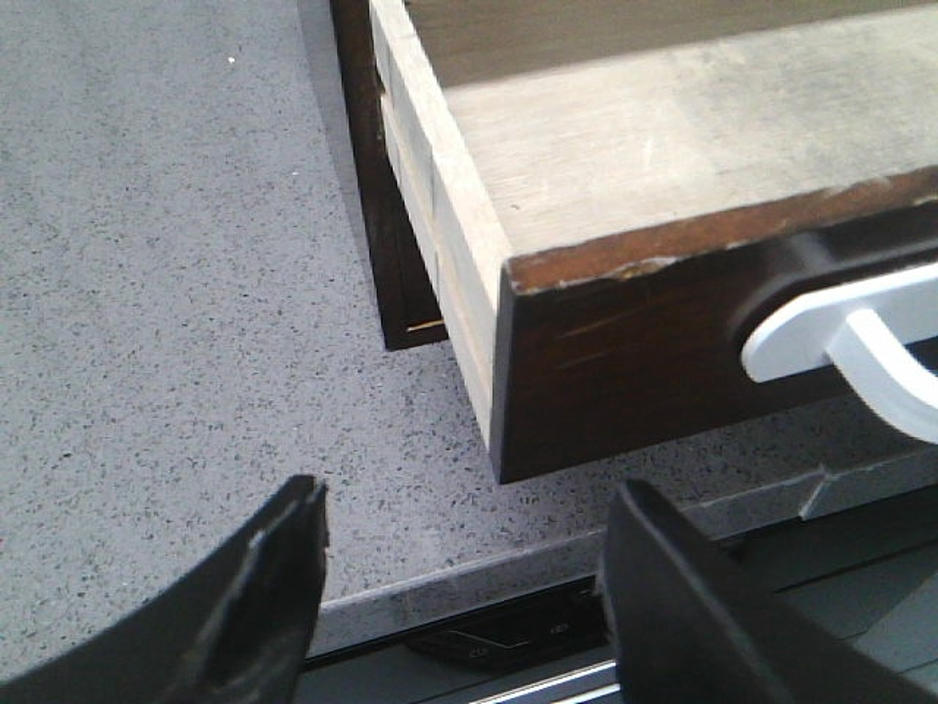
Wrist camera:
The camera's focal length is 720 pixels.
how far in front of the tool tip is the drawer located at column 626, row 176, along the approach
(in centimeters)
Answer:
17.1 cm
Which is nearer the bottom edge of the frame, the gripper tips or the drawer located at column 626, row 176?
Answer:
the gripper tips
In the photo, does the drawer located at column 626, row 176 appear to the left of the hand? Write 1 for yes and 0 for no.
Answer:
0
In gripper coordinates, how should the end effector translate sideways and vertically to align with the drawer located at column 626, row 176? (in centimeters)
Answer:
right 6.1 cm / up 2.9 cm
